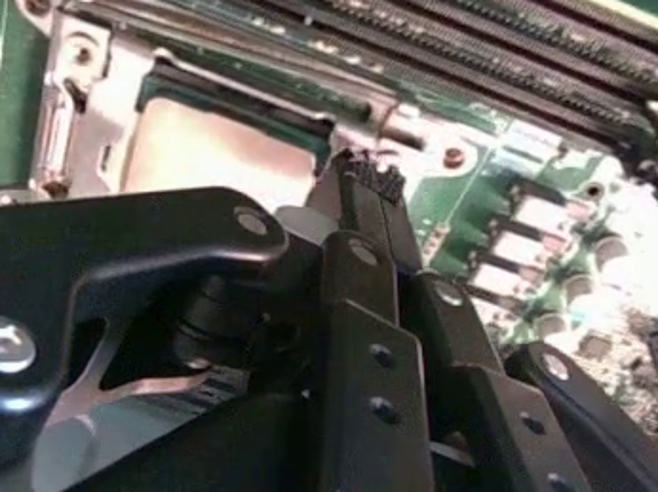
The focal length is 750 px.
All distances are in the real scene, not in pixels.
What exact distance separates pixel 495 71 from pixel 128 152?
3.17 inches

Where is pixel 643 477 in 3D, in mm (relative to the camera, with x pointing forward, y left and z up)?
(102, -42, -31)

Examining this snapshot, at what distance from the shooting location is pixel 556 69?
148mm

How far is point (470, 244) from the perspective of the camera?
0.181 metres

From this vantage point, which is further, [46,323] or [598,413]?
[598,413]

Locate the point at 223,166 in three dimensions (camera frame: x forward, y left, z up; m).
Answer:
(0.164, 0.023, 0.017)

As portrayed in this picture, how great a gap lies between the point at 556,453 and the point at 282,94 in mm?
96

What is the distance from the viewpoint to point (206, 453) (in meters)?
0.075

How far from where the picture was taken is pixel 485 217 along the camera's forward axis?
17.5 cm

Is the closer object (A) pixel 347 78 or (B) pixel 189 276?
(B) pixel 189 276

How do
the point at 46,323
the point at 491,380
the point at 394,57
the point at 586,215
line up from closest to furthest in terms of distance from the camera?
the point at 46,323, the point at 491,380, the point at 394,57, the point at 586,215

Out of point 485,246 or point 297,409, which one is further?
point 485,246

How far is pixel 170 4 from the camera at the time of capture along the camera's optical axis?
0.150 m

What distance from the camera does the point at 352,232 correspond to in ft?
0.414

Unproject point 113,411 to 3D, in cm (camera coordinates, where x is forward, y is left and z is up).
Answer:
(22.8, 6.6, -5.1)

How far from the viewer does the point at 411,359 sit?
9.4cm

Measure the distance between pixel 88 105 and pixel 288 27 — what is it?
0.046 m

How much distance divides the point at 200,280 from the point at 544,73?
0.083m

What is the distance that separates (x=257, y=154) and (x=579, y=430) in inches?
3.40

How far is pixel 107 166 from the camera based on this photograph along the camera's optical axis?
0.553 feet

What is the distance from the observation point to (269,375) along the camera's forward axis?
0.105 metres

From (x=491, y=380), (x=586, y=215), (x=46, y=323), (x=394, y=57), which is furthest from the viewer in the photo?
(x=586, y=215)
